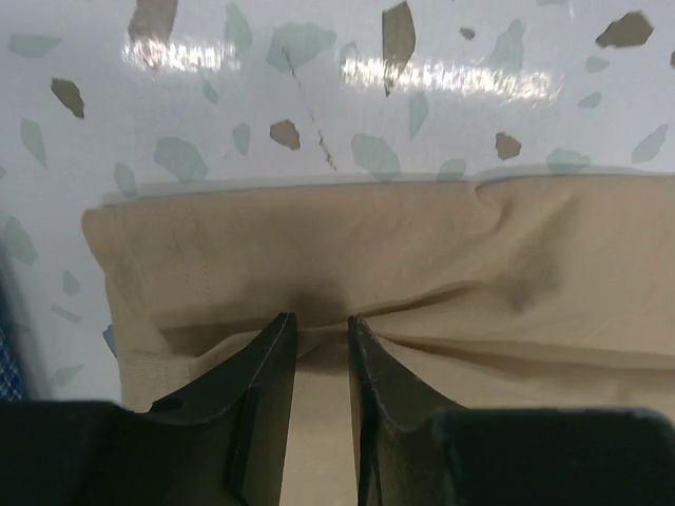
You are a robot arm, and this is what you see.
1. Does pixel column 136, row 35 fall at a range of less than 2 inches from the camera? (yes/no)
No
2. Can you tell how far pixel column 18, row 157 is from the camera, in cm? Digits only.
13.1
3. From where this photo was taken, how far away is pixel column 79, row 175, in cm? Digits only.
13.5
